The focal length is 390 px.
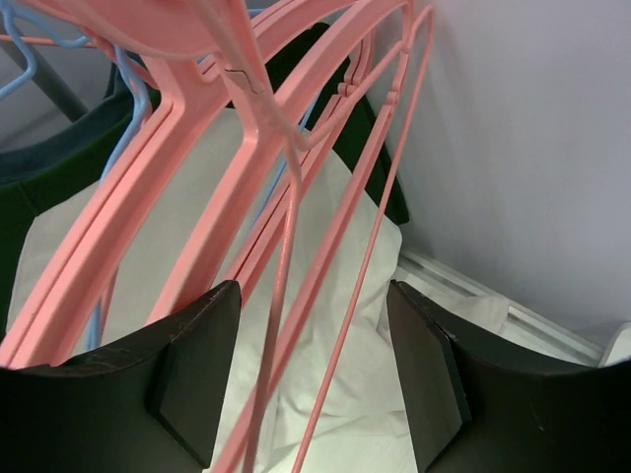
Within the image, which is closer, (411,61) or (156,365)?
(156,365)

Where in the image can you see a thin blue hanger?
[119,148]

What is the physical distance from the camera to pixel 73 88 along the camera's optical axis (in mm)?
348

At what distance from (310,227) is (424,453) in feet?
1.062

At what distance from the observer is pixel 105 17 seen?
97mm

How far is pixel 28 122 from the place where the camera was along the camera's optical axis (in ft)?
1.181

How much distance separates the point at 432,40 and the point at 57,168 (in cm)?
28.0

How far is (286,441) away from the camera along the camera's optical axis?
406mm

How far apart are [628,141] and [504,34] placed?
0.111 metres

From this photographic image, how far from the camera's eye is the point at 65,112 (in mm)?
356

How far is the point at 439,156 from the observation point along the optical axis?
1.309 ft

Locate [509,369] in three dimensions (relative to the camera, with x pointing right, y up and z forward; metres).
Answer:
(0.031, -0.021, 0.061)

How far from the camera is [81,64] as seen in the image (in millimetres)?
339

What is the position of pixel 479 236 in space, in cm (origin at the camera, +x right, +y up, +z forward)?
(19.5, -0.2, 45.0)

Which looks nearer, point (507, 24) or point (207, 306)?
point (207, 306)

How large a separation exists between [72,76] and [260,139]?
30.0cm

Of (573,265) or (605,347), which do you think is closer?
(573,265)

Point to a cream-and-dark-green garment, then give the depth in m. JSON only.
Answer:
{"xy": [371, 360], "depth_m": 0.409}

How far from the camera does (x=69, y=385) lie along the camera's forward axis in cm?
4.9
